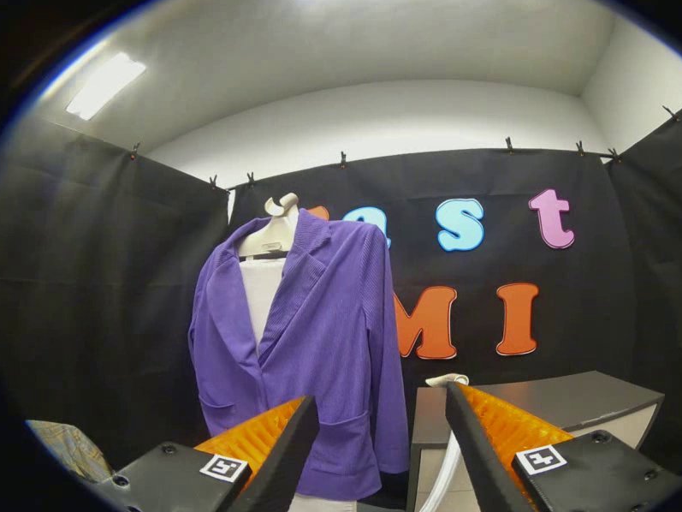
1. Which is closer to the camera if you compare the pale mannequin form located at column 275, row 232 and the spot at pixel column 294, row 317?
The spot at pixel column 294, row 317.
2. Depth to the dark cabinet located at column 566, row 401, please.
The camera is 14.8 in from the dark cabinet located at column 566, row 401.
3. please estimate depth for the translucent hose located at column 445, row 476
Maybe 10.4 in.
4. i need the depth for the white inner garment located at column 260, row 294
The white inner garment located at column 260, row 294 sits about 20.5 in away.
